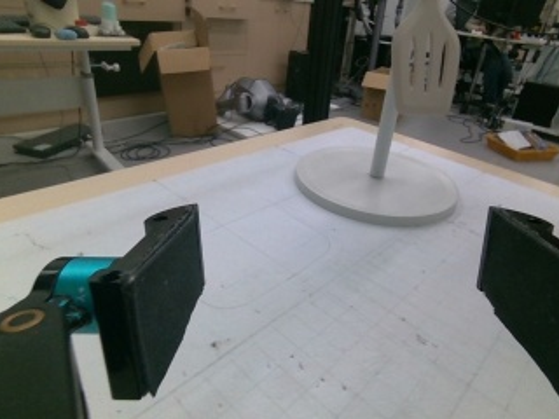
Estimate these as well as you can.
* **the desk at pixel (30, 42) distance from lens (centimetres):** 128.9
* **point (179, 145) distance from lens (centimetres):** 231.3
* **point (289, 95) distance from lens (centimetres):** 352.1
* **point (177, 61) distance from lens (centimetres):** 214.6
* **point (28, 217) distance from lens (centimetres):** 38.0
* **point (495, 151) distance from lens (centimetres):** 264.0
